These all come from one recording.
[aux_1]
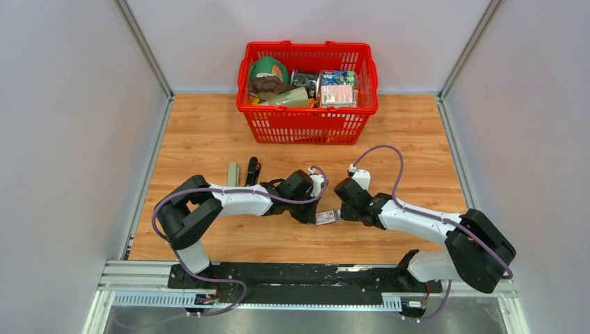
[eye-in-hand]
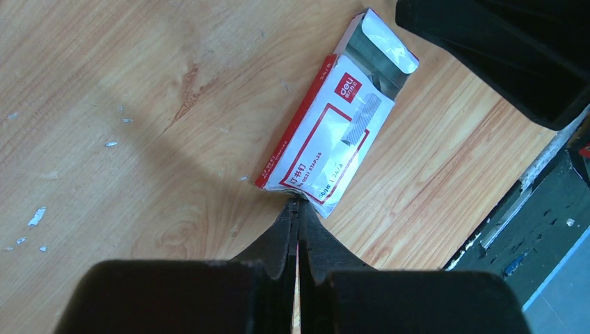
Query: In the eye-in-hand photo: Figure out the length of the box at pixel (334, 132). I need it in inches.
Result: 3.3
